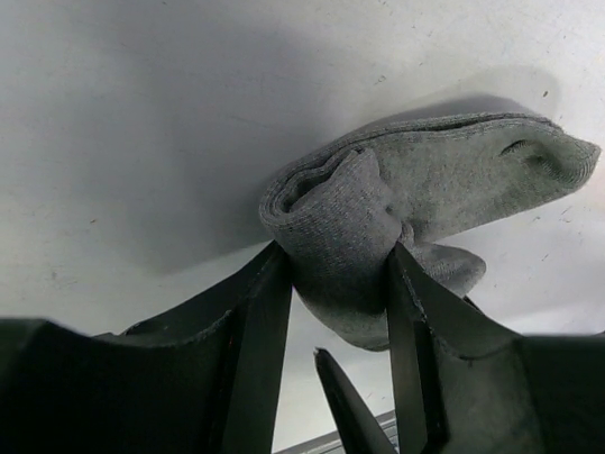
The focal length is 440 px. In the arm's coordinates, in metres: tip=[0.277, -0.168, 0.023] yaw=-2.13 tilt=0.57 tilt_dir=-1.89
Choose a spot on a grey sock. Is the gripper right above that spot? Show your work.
Grey sock: at (415, 182)
Going straight down, the gripper lands at: (340, 248)
Offset right in the image ≈ 0.038 m
Offset up in the image ≈ 0.005 m
Image right, in the arm's axes = (cos(yaw), sin(yaw)) = (cos(-2.13), sin(-2.13)) = (-0.531, -0.848)
Image up, in the arm's axes = (-sin(yaw), cos(yaw)) = (0.848, -0.531)
Move = offset right * image right + offset up * image up = 0.038 * (-0.531, -0.848) + 0.005 * (0.848, -0.531) = (-0.016, -0.035) m
Goal = tip + move = (0.277, -0.168) + (-0.016, -0.035) = (0.261, -0.203) m
Distance to move = sqrt((-0.016)^2 + (-0.035)^2) = 0.038 m
Lined up (within 0.02 m)? 0.038 >= 0.02, so no
